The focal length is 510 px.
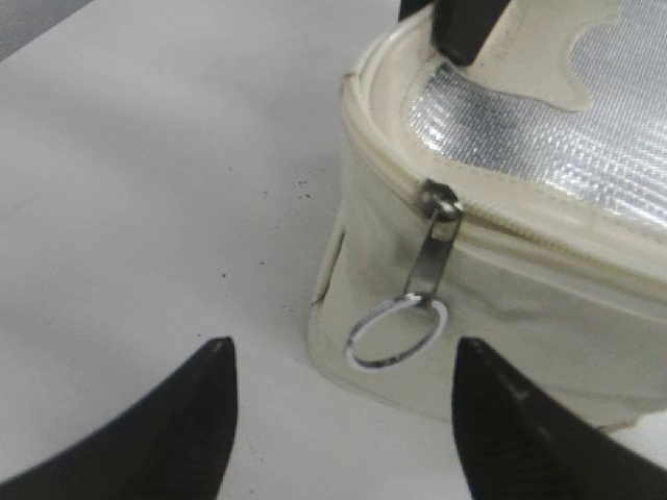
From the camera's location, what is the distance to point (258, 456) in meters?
0.24

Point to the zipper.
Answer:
[498, 218]

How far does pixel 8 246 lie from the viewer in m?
0.29

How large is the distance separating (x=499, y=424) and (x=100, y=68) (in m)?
0.36

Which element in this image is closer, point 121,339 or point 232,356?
point 232,356

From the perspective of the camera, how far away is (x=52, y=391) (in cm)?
25.6

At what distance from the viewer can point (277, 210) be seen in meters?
0.32

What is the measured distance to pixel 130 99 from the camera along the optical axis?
1.142ft

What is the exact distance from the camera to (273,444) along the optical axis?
0.805 ft

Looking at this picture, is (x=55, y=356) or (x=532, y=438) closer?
(x=532, y=438)

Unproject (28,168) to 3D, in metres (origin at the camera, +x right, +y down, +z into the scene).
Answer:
(-0.185, -0.039, 0.315)

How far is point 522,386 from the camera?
9.3 cm

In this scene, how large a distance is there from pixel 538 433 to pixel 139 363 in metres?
0.23

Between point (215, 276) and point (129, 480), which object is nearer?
point (129, 480)

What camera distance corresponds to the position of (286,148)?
0.34m

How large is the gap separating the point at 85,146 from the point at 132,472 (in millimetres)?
302

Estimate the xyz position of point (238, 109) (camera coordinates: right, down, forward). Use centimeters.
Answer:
(-6.6, -8.5, 35.3)

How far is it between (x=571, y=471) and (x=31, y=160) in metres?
0.34
